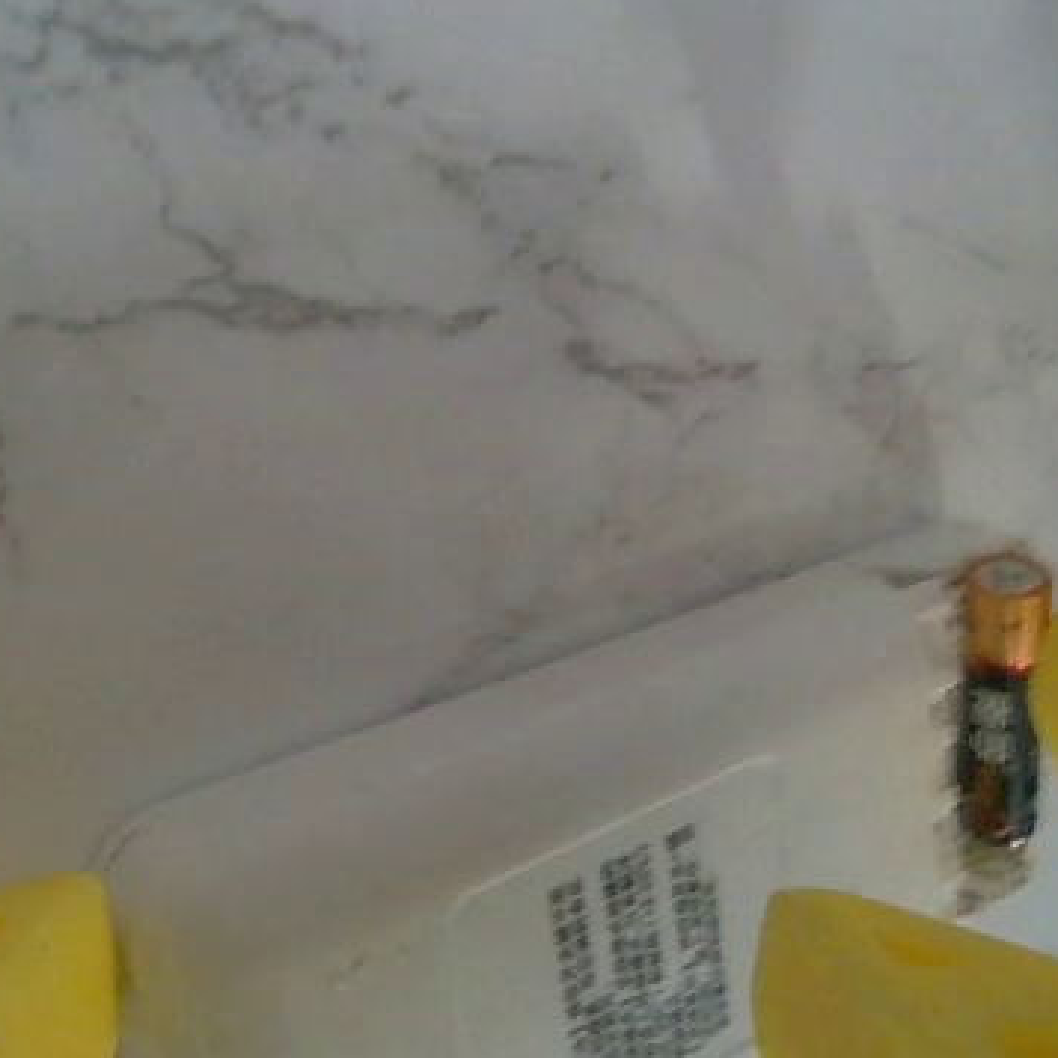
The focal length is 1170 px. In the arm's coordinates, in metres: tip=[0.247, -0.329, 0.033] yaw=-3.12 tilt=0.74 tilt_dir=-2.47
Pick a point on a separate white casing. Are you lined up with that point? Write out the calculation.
Separate white casing: at (378, 928)
Going straight down, the gripper lands at: (417, 929)
Offset right in the picture ≈ -0.003 m
Offset up in the picture ≈ 0.001 m
Picture right, in the arm's axes = (cos(yaw), sin(yaw)) = (cos(-3.12), sin(-3.12)) = (-1.000, -0.022)
Picture up, in the arm's axes = (-sin(yaw), cos(yaw)) = (0.022, -1.000)
Move = offset right · picture right + offset up · picture up = -0.003 · (-1.000, -0.022) + 0.001 · (0.022, -1.000) = (0.003, -0.001) m
New position = tip + move = (0.247, -0.329) + (0.003, -0.001) = (0.250, -0.330) m
Length of the move = √(0.003² + (-0.001)²) = 0.003 m
Lined up (within 0.02 m)? 0.003 < 0.02, so yes
